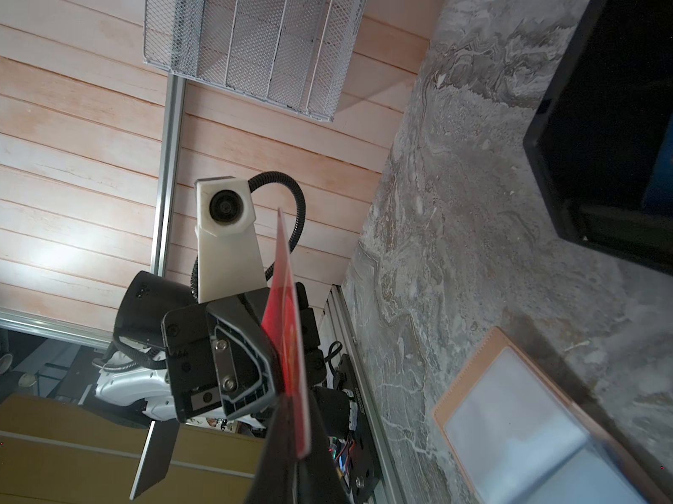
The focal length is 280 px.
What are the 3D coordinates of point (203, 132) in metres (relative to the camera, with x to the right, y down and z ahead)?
(-0.282, -0.237, 0.556)

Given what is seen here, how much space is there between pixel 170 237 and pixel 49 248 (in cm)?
30.0

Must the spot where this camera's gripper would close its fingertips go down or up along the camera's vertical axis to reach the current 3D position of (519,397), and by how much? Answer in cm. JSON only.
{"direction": "down", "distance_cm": 4.1}

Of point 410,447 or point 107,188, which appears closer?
point 410,447

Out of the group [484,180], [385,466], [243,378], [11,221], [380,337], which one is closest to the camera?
[243,378]

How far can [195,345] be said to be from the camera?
16.4cm

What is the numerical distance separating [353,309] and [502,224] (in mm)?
334

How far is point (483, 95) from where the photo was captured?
339 mm

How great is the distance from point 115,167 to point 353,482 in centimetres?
70.0

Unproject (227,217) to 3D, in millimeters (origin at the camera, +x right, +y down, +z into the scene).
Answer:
(-70, -21, 171)

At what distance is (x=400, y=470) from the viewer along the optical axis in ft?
1.066

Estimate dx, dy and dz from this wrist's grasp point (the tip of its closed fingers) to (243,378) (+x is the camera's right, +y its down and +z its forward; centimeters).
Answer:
(-3.7, 1.9, 6.2)

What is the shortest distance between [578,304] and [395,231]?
27.7 centimetres

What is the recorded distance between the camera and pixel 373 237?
1.787ft

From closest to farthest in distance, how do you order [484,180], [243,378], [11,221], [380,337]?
[243,378]
[484,180]
[380,337]
[11,221]

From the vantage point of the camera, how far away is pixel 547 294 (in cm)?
22.4

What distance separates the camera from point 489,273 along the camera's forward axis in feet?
0.902

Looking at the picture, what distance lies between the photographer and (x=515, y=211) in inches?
10.41

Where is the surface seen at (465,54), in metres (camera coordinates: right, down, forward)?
(0.162, -0.238, 0.389)

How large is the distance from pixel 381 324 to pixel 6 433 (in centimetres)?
306.4

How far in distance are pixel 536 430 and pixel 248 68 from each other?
540 millimetres

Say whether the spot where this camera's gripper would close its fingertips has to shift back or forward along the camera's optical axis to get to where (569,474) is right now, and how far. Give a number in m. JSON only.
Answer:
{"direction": "forward", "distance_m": 0.079}

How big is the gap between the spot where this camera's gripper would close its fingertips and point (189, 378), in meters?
0.104

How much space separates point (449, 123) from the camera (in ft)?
1.287

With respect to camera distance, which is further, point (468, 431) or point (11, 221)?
point (11, 221)

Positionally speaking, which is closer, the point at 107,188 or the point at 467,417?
the point at 467,417

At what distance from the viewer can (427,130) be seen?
439 millimetres
